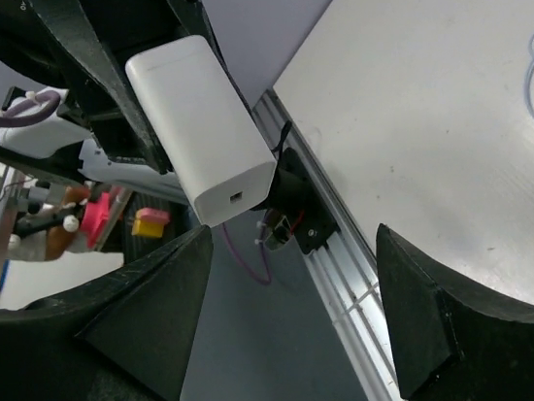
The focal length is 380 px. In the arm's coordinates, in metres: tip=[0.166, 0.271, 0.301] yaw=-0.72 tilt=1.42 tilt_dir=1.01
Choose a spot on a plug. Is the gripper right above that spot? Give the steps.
Plug: at (201, 131)
Spot straight below the gripper: (292, 234)
Offset right in the picture ≈ 0.006 m, ignoring height (the point only appears left of the landing spot because of the viewpoint)
Offset up in the picture ≈ 0.023 m
Picture right, in the arm's axes = (cos(yaw), sin(yaw)) = (cos(-0.72), sin(-0.72)) = (0.752, -0.659)
Picture up, in the arm's axes = (-sin(yaw), cos(yaw)) = (0.659, 0.752)
Move = offset right × picture right + offset up × picture up = 0.006 × (0.752, -0.659) + 0.023 × (0.659, 0.752) = (0.020, 0.013) m
Goal = tip + move = (0.166, 0.271) + (0.020, 0.013) = (0.186, 0.284) m
Length of the move = √(0.020² + 0.013²) = 0.024 m
Lined up (within 0.02 m)? 0.024 ≥ 0.02, so no
